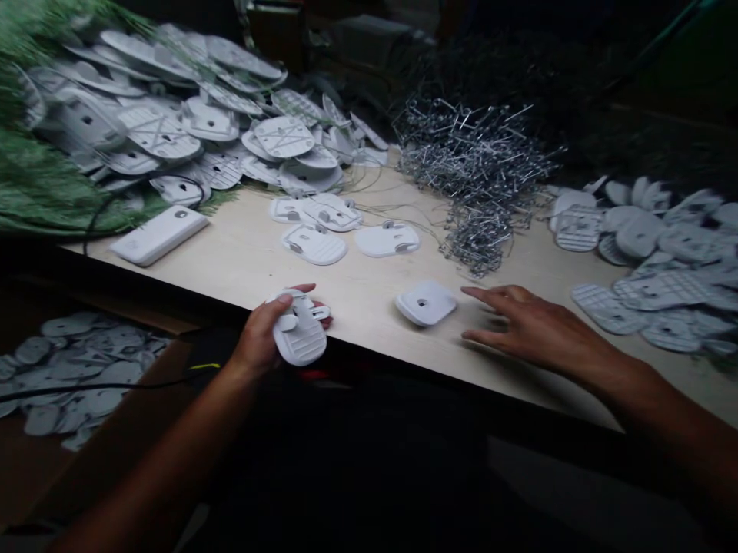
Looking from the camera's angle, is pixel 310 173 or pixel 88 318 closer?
pixel 310 173

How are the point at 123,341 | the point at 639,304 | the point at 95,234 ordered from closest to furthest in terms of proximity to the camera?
the point at 95,234 → the point at 639,304 → the point at 123,341

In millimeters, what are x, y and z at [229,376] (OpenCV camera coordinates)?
(-149, 142, 249)

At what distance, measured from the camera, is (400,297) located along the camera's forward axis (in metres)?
0.365

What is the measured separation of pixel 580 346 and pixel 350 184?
511mm

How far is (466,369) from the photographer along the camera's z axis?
0.377 m

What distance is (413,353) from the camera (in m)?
0.375

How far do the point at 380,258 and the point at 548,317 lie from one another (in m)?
0.264

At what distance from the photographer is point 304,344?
0.955 ft

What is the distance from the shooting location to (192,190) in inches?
17.32

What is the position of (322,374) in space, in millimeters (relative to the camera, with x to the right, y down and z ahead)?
(-170, 476, 880)

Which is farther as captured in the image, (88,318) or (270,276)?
(88,318)

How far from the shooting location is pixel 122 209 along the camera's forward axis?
386mm

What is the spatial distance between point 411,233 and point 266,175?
0.316m

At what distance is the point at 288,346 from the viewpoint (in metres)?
0.274

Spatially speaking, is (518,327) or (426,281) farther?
(426,281)

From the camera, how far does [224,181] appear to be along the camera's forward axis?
46.2cm

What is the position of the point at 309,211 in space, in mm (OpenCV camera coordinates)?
(-116, -168, 468)

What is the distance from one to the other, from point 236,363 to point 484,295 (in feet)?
1.042

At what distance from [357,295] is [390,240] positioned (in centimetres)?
15.7

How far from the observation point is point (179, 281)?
381mm

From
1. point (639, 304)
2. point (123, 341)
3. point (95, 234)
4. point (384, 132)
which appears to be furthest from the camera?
point (123, 341)

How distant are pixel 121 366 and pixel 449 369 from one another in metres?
1.073
